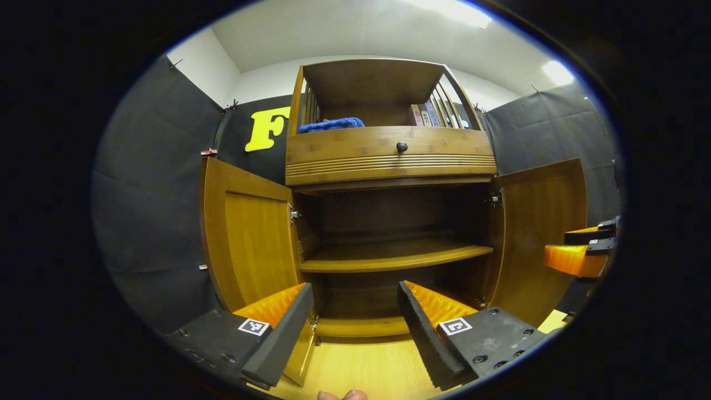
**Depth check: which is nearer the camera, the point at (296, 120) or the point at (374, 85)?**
point at (296, 120)

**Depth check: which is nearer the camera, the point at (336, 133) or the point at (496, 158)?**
point at (336, 133)

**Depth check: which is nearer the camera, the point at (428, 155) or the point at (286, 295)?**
point at (286, 295)

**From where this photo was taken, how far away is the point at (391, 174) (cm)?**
40

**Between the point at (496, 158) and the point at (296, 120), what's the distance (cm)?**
130

